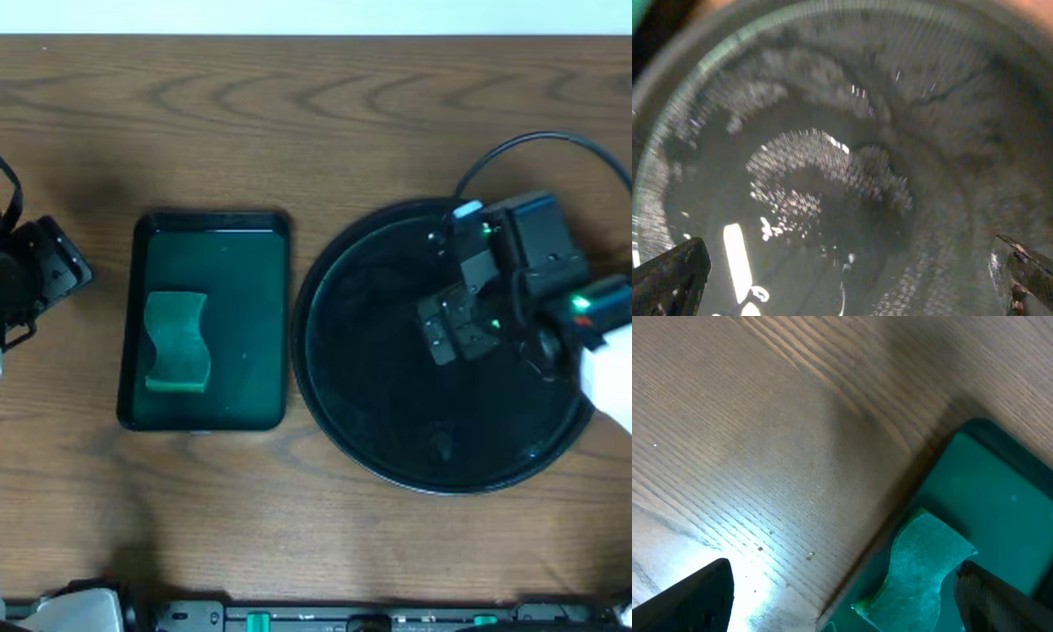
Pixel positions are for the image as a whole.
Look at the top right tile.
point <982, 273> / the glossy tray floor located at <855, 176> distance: 10.7 cm.
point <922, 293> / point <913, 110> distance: 12.5 cm.
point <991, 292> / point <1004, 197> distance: 6.4 cm.
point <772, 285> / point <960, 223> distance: 13.7 cm.
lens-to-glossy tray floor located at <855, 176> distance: 20.0 cm.
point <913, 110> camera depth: 19.9 cm.
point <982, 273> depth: 18.9 cm.
